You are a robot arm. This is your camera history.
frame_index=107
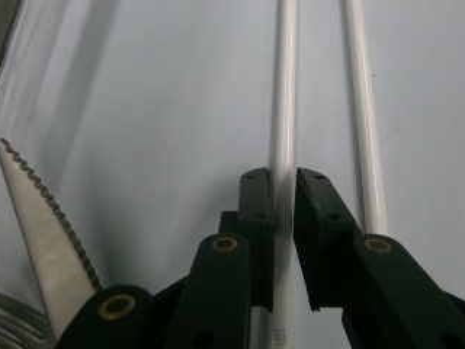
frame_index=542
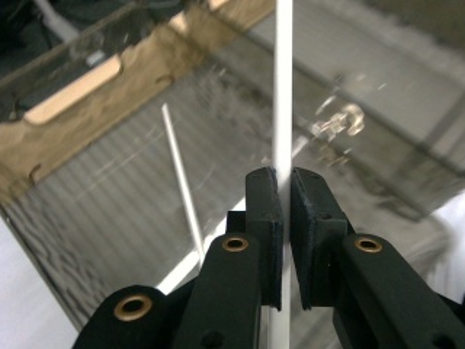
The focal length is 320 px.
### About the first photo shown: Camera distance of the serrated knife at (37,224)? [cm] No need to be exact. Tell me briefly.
Close to 9 cm.

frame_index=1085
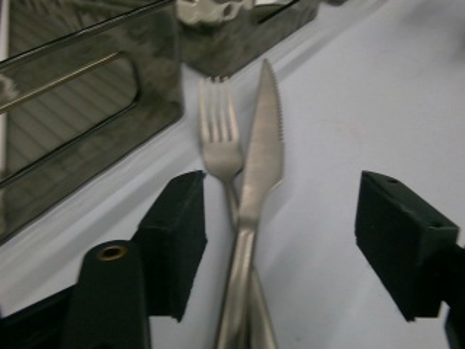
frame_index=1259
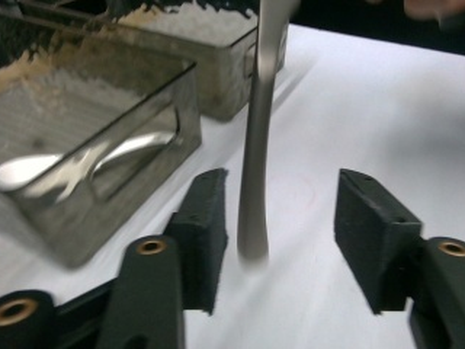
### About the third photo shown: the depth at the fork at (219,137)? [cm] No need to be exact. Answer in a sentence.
I'd estimate 20 cm.

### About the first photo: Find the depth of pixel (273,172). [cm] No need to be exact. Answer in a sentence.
It's roughly 11 cm from the lens.

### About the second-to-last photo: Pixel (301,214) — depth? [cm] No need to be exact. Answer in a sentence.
Pixel (301,214) sits about 17 cm away.

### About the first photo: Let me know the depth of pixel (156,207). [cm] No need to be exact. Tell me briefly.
Estimated at 11 cm.

